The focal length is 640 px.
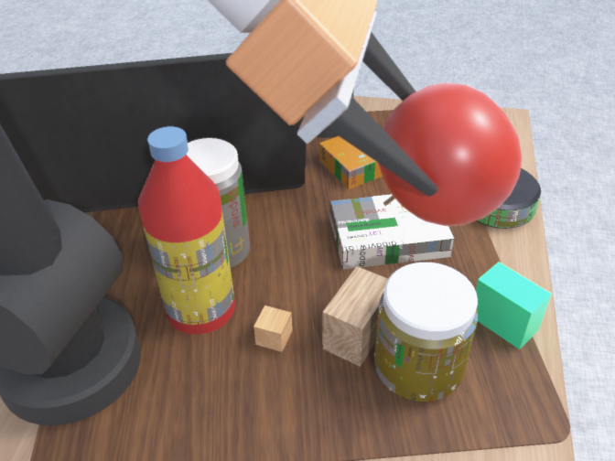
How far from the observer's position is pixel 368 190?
77.6cm

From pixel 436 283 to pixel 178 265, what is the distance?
0.719 feet

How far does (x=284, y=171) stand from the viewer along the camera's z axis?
75.0 centimetres

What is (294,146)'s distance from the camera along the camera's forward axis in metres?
0.718

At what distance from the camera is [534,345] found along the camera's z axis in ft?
1.973

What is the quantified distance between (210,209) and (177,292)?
0.307 feet

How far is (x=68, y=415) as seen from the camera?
537mm

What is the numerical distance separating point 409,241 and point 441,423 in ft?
0.648

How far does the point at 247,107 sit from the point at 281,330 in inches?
9.15

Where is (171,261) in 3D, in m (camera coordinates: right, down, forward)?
(-0.117, 0.026, 0.552)

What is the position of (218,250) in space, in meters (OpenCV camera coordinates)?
(-0.079, 0.017, 0.566)

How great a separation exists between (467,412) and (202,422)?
0.744ft

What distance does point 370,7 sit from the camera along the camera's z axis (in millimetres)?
304

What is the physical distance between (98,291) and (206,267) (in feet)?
0.307

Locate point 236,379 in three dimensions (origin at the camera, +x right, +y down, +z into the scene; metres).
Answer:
(-0.064, 0.135, 0.579)

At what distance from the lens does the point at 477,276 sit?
66.8cm

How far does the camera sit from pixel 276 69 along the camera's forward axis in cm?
24.8

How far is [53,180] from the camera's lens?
70.0 centimetres

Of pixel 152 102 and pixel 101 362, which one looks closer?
pixel 101 362
